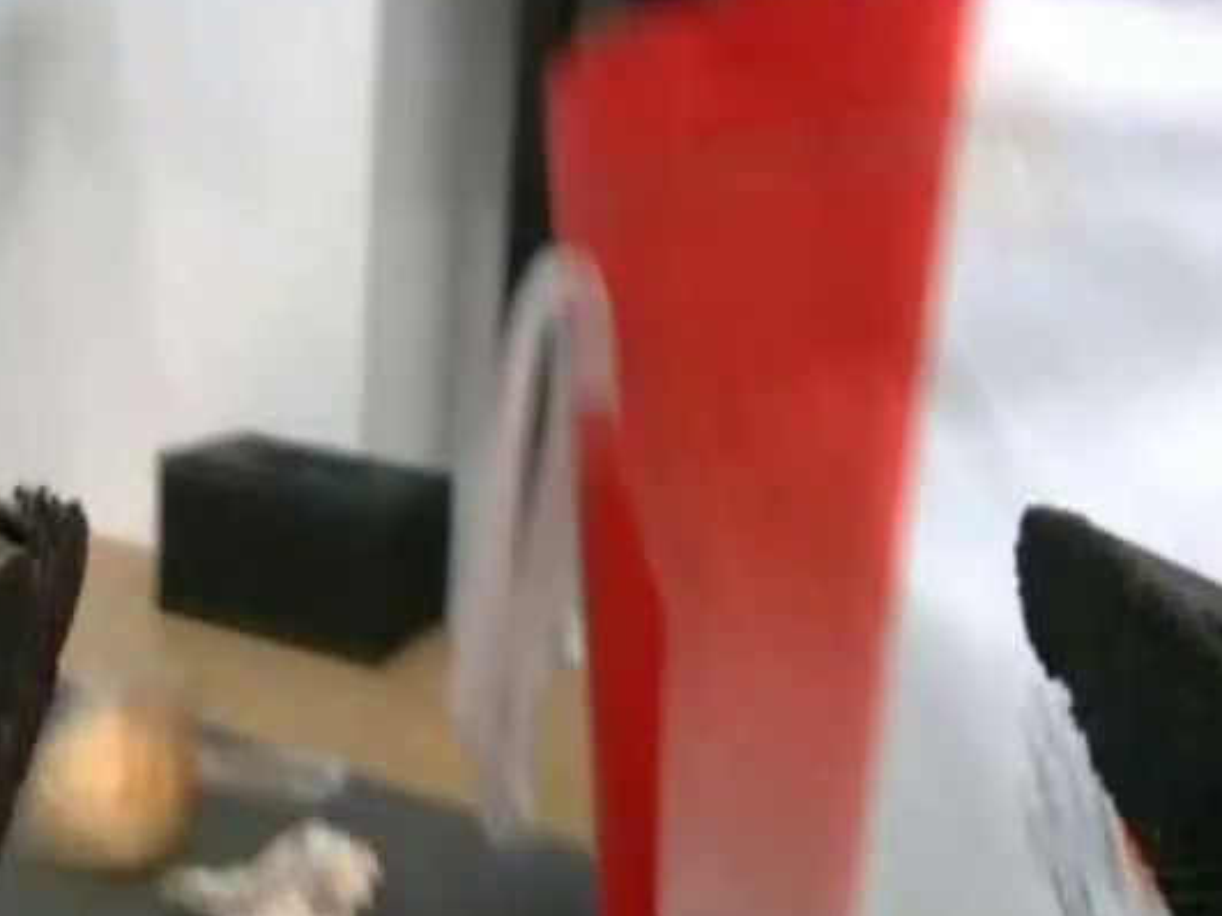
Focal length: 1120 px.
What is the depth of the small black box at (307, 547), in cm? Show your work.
True size ≈ 22.2 cm
Endpoints: (159, 517), (445, 576)
Size in the image = √((445 − 159)² + (576 − 517)²) = 292 px
Depth = focal length × true size ÷ size in the image = 1120 × 22.2 ÷ 292 = 85.2 cm
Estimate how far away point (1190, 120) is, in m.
0.153
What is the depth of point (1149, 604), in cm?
10.0
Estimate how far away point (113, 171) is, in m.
1.015
